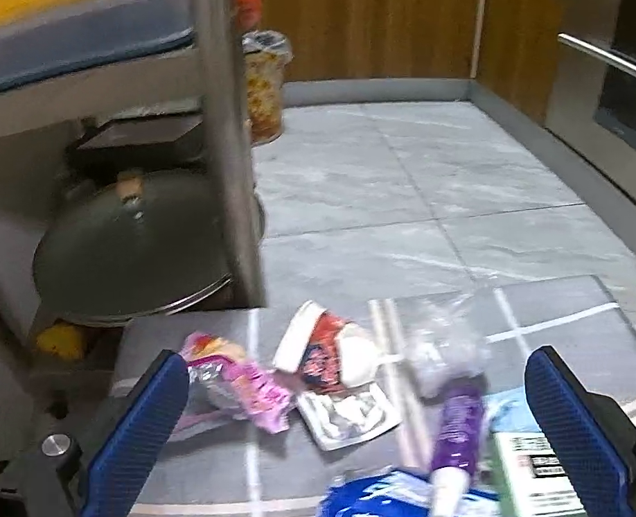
dist point <635, 439> to point <623, 447>? Use centimetres.
=> 0.5
distance camera point <623, 447>
Use centimetres.
=> 6.0
Which is the more distant of point <425, 98> and point <39, 74>?
=> point <425, 98>
